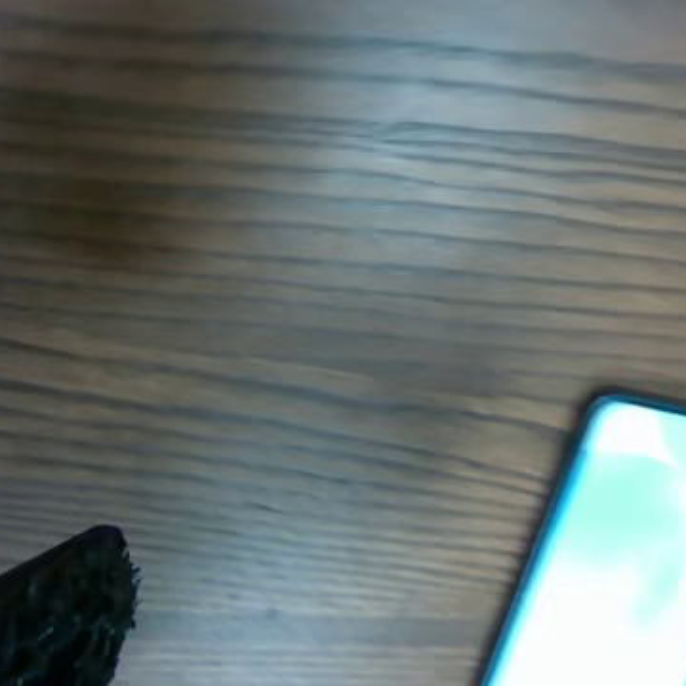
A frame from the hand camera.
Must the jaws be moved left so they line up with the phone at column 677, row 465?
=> no
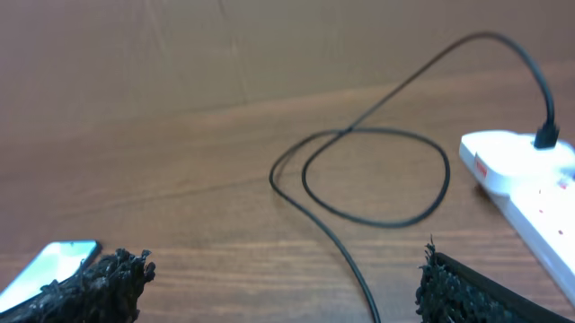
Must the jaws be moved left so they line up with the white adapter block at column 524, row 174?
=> no
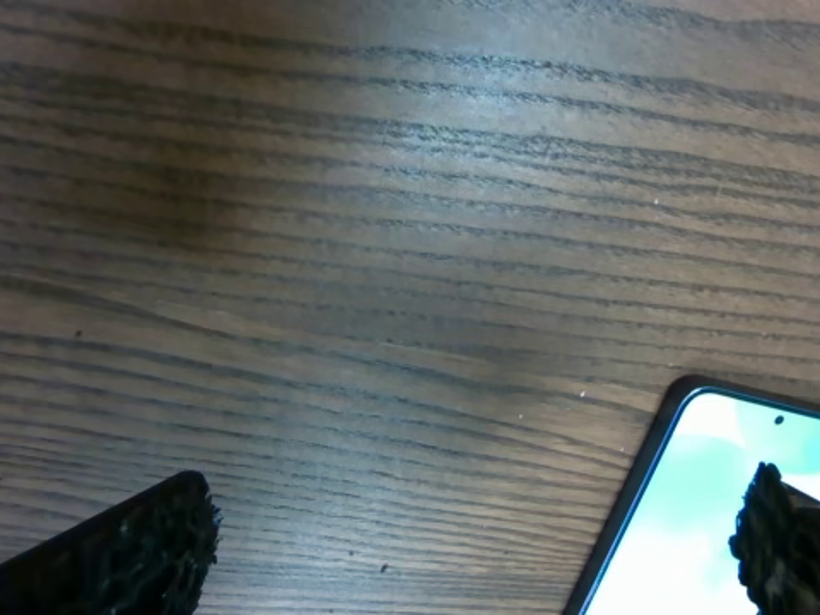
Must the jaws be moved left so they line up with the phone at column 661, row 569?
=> no
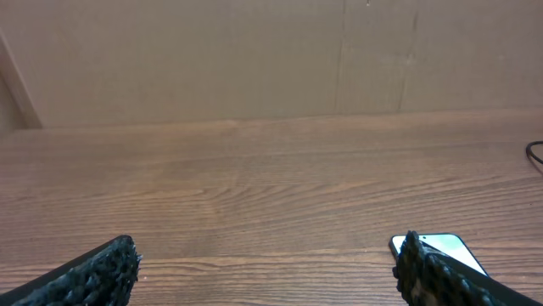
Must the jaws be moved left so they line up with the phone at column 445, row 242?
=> no
